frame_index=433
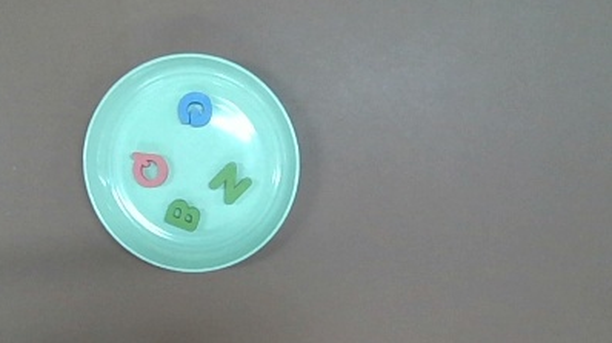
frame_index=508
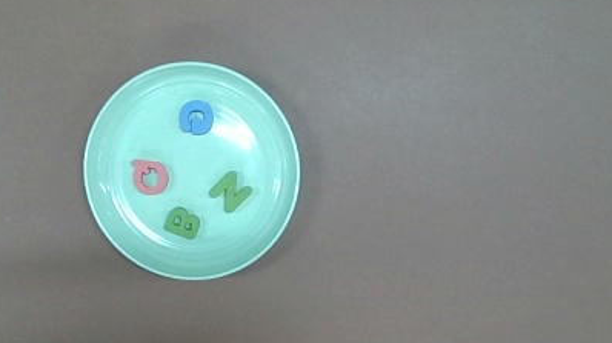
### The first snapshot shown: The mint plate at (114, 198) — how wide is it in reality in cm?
20

